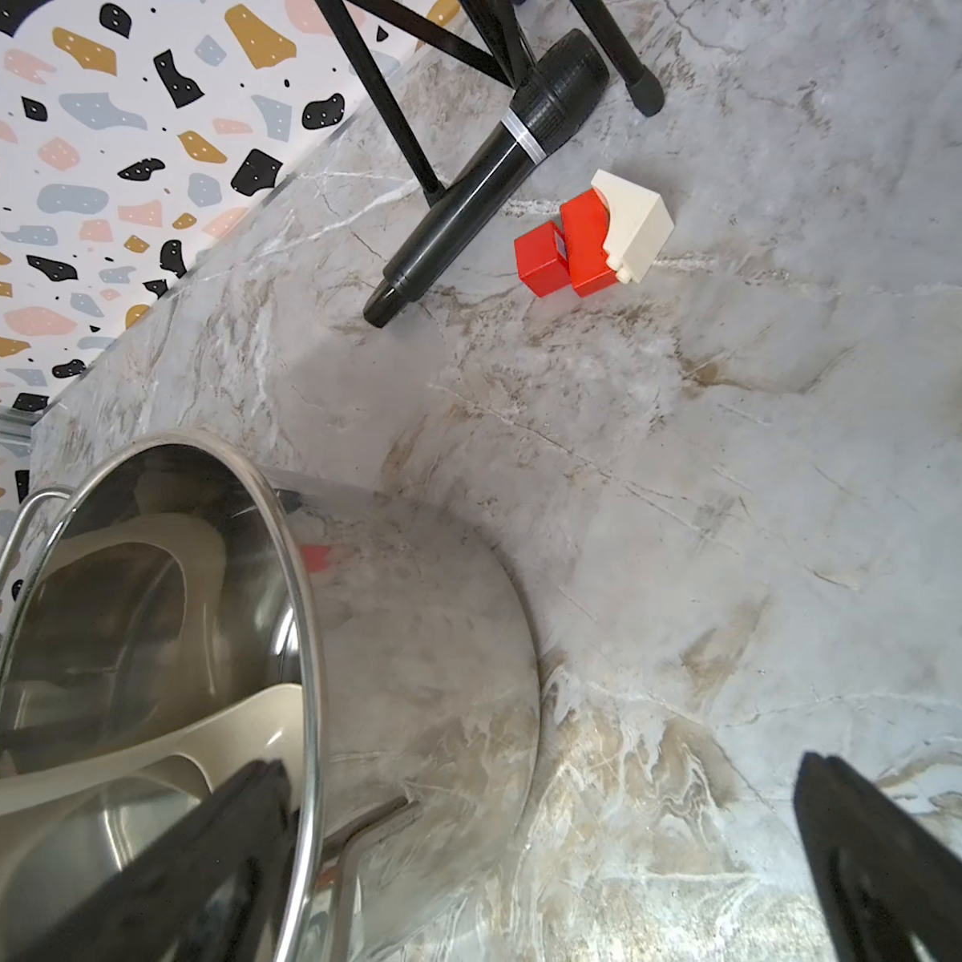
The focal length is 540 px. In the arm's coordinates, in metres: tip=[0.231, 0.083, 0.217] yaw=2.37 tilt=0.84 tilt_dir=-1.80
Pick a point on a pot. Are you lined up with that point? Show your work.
Pot: at (385, 606)
Spot straight below the gripper: (752, 675)
Error right in the picture ≈ -0.117 m
Error up in the picture ≈ 0.028 m
Picture right, in the arm's axes = (cos(yaw), sin(yaw)) = (cos(2.37), sin(2.37)) = (-0.717, 0.697)
Picture up, in the arm's axes = (-sin(yaw), cos(yaw)) = (-0.697, -0.717)
Move = error right * picture right + error up * picture up = -0.117 * (-0.717, 0.697) + 0.028 * (-0.697, -0.717) = (0.064, -0.102) m
Goal = tip + move = (0.231, 0.083) + (0.064, -0.102) = (0.295, -0.019) m
Length of the move = sqrt(0.064^2 + (-0.102)^2) = 0.120 m
Lined up (within 0.02 m)? 0.120 >= 0.02, so no
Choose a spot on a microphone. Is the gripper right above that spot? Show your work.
Microphone: at (555, 98)
Spot straight below the gripper: (752, 675)
Error right in the picture ≈ -0.088 m
Error up in the picture ≈ 0.326 m
Picture right, in the arm's axes = (cos(yaw), sin(yaw)) = (cos(2.37), sin(2.37)) = (-0.717, 0.697)
Picture up, in the arm's axes = (-sin(yaw), cos(yaw)) = (-0.697, -0.717)
Move = error right * picture right + error up * picture up = -0.088 * (-0.717, 0.697) + 0.326 * (-0.697, -0.717) = (-0.164, -0.295) m
Goal = tip + move = (0.231, 0.083) + (-0.164, -0.295) = (0.067, -0.212) m
Length of the move = sqrt((-0.164)^2 + (-0.295)^2) = 0.338 m
Lined up (within 0.02 m)? 0.338 >= 0.02, so no
